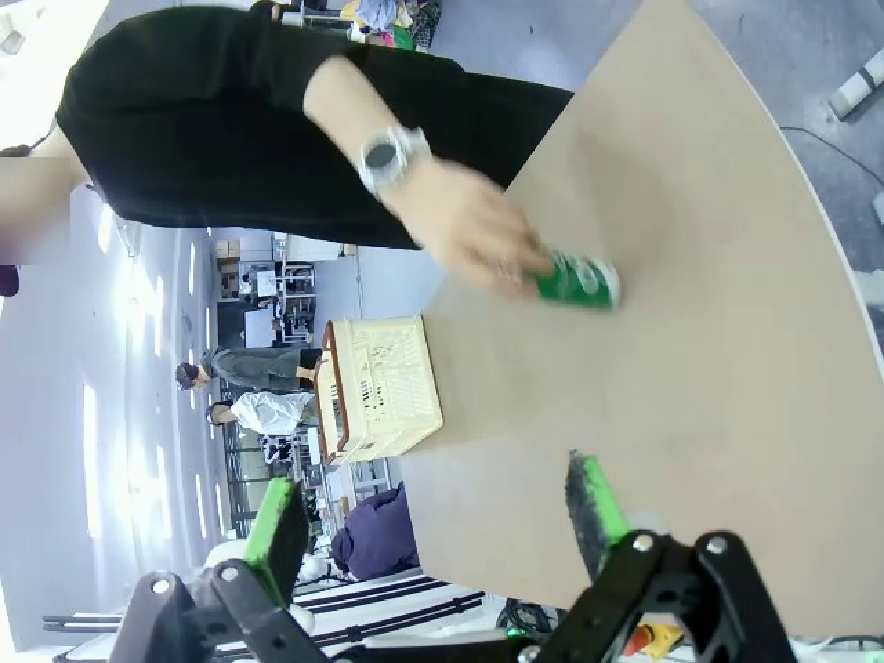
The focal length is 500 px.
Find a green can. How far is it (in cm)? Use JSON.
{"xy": [582, 282], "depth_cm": 48.6}
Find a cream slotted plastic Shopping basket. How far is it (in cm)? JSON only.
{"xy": [376, 386], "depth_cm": 99.4}
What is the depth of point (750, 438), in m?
0.36
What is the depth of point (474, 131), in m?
0.74
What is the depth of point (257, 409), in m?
3.16
